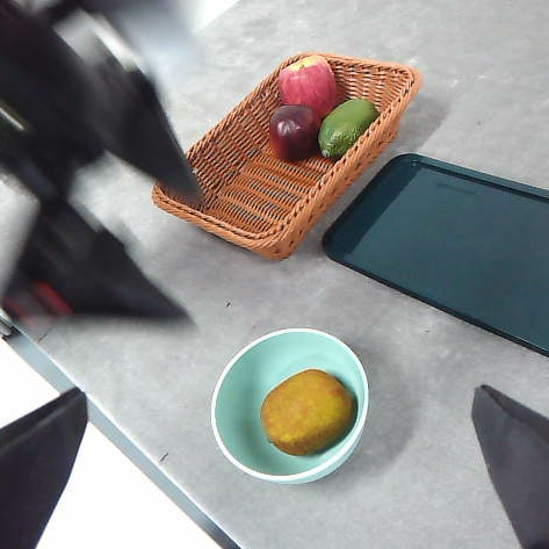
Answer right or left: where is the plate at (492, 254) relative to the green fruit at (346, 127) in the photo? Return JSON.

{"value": "right"}

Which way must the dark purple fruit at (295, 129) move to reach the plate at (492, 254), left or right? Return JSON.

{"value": "right"}

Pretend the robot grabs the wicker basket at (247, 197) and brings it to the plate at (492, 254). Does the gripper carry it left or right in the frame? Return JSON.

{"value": "right"}

